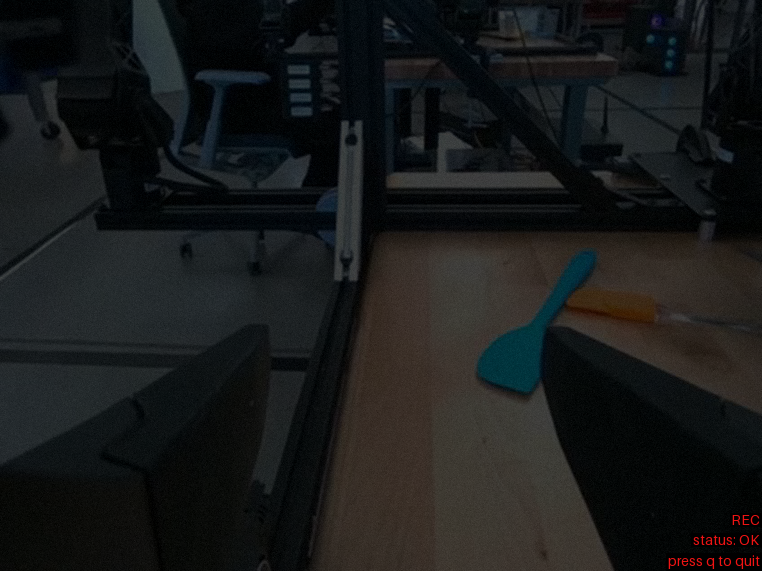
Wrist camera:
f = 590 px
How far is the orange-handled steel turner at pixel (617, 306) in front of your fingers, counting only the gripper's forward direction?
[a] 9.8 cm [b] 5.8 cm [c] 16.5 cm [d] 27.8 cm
d
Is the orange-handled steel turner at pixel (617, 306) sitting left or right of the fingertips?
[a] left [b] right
b
